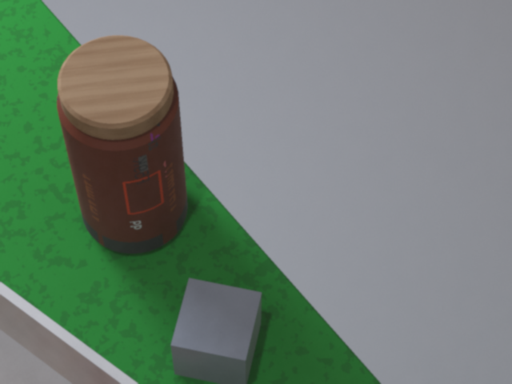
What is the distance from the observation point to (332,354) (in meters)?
0.76

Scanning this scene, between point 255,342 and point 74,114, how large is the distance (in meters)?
0.19

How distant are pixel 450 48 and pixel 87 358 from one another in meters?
1.16

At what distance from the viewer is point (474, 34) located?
1749mm

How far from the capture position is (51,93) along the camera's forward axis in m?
0.85

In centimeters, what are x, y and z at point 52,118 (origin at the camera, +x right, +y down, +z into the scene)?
(-14.0, -5.0, 84.3)

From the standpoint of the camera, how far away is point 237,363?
71.2 centimetres

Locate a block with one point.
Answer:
(216, 333)

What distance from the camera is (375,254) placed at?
5.146ft

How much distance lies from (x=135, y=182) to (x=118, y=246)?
8.1 cm

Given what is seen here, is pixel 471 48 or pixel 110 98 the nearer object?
pixel 110 98

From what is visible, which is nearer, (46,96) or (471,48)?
(46,96)

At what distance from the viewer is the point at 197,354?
2.338 ft

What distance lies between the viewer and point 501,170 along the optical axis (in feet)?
5.36

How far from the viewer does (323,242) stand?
1577 millimetres

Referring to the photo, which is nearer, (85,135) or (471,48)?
(85,135)

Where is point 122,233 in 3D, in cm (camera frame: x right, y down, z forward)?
(-8.3, 2.6, 76.0)

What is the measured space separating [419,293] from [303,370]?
2.659 ft
